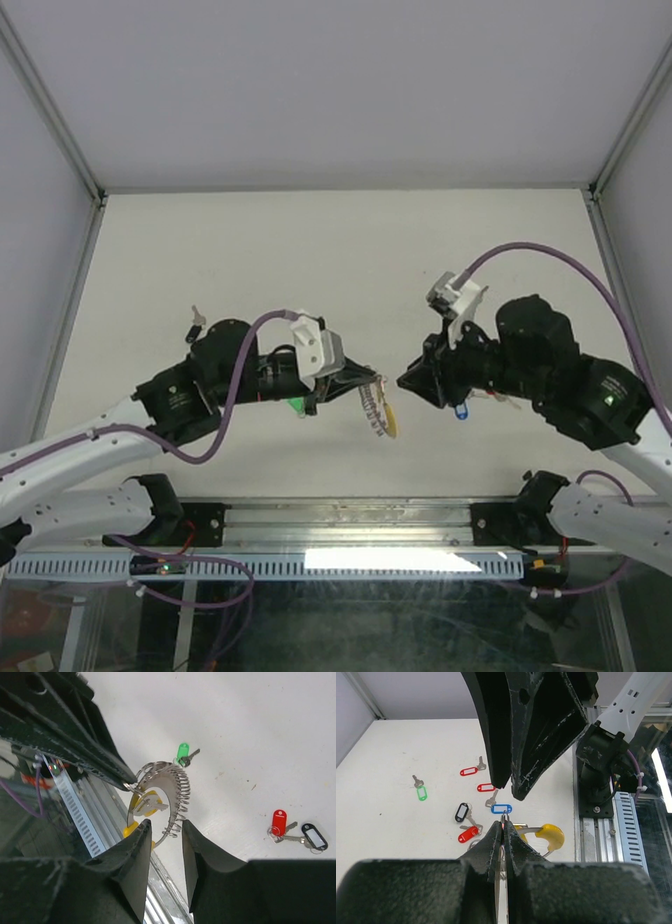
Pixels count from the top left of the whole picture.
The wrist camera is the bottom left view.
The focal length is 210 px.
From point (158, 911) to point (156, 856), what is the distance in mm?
102

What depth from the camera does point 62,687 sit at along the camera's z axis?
13.9 centimetres

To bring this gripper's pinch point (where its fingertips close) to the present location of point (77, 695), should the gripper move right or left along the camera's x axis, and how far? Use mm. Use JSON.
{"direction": "left", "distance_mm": 64}

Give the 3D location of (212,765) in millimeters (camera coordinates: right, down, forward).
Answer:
(88, -69, 419)

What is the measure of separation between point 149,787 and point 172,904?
0.30 meters

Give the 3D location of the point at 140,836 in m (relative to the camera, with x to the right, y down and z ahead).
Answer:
(-0.015, 0.019, 0.107)

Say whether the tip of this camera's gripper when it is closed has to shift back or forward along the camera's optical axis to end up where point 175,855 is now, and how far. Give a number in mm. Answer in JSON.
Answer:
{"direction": "forward", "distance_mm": 251}

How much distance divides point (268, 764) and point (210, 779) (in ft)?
0.37

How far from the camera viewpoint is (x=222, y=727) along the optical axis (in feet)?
1.41

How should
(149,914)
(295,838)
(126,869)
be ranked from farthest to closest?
(149,914)
(295,838)
(126,869)

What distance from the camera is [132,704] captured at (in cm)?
50.4

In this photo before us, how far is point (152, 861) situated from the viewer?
41.1 centimetres

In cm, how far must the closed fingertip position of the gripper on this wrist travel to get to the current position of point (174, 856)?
26.9

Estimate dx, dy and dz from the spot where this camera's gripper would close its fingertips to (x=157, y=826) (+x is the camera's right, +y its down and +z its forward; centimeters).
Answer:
(-2.1, 3.7, 27.2)

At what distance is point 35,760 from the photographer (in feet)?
1.78

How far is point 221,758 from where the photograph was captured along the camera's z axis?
417 mm

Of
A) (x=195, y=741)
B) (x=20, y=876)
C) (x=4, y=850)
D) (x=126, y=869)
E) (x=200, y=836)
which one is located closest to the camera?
(x=20, y=876)

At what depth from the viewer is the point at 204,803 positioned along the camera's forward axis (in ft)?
1.34

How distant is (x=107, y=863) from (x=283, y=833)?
363 mm

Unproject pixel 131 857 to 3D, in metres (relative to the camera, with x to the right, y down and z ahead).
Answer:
(-0.015, 0.023, 0.080)

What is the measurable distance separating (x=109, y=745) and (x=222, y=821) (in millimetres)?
288

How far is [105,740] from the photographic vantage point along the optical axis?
16.1 centimetres

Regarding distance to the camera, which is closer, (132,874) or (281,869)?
(281,869)

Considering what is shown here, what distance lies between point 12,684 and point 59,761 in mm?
478

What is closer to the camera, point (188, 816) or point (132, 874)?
point (132, 874)

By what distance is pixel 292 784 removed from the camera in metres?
0.37
